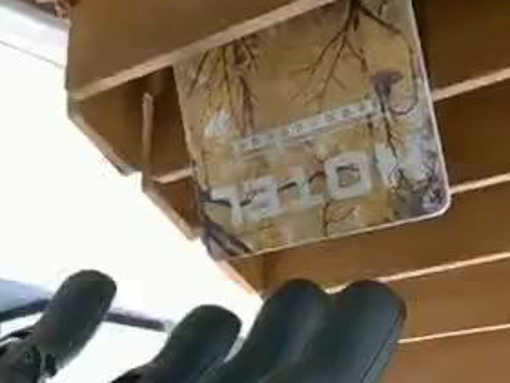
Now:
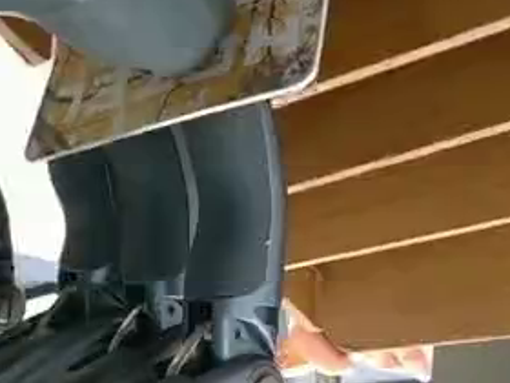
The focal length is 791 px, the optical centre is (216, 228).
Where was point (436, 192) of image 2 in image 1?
[487, 290]
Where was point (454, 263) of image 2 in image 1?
[499, 350]
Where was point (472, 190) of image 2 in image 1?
out of view
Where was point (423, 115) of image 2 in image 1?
[482, 228]
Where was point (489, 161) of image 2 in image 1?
out of view
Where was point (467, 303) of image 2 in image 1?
out of view
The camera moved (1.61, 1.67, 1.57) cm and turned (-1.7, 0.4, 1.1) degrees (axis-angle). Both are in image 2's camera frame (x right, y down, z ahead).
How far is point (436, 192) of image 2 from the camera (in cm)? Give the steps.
In image 1: (487, 290)
Lens distortion: small
Corrected for the turn = (487, 290) rotated by (1.7, -0.4, -1.1) degrees = (481, 261)
Parallax in y = 261 − 192 = 69 px
Pixels from centre = 261 − 228 = 33 px
Depth = (focal length × move down − pixels from centre × move ahead) / parallax = (791 × 1.67 − 33 × 1.57) / 69 = (1320.97 − 51.81) / 69 = 1269.16 / 69 = 18.4 cm
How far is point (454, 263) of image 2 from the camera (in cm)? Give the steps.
In image 1: (499, 350)
Lens distortion: small
Corrected for the turn = (499, 350) rotated by (1.7, -0.4, -1.1) degrees = (494, 320)
Parallax in y = 320 − 263 = 57 px
Pixels from centre = 320 − 228 = 92 px
Depth = (focal length × move down − pixels from centre × move ahead) / parallax = (791 × 1.67 − 92 × 1.57) / 57 = (1320.97 − 144.44) / 57 = 1176.53 / 57 = 20.6 cm
